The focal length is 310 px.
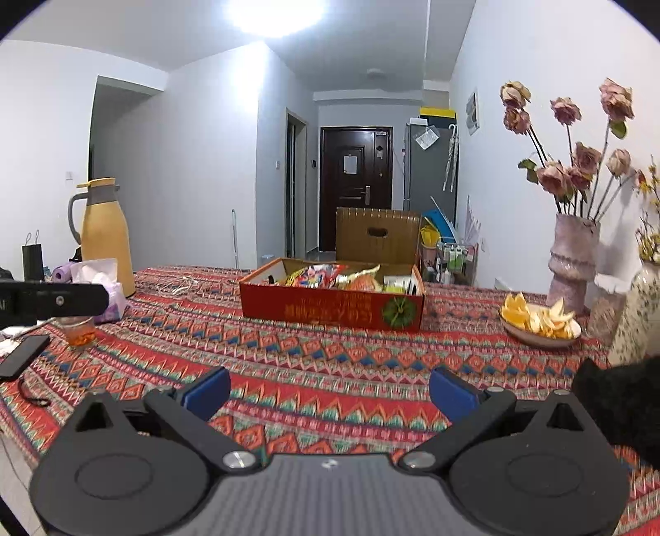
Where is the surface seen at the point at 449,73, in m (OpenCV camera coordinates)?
(1.352, -2.579, 2.638)

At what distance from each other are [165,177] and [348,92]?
9.795 ft

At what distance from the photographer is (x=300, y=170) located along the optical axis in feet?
13.54

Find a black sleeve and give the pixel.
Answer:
(623, 396)

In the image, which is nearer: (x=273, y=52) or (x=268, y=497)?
(x=268, y=497)

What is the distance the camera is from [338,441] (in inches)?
10.89

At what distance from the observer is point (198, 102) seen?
8.672 ft

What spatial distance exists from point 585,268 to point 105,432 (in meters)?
0.80

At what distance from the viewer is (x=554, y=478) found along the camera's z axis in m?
0.04

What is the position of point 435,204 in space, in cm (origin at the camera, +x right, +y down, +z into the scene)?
(105.9, -95.8, 291.8)

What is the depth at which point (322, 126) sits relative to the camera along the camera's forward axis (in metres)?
4.49

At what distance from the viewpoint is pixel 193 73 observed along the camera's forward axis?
2.54 m

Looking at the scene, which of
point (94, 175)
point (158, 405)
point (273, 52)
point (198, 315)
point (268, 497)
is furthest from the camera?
point (94, 175)

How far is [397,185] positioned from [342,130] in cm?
127.9

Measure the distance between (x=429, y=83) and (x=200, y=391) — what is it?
419.7 centimetres

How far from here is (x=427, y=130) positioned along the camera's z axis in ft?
8.89

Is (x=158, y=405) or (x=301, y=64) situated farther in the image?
(x=301, y=64)

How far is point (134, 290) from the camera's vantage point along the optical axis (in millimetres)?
685
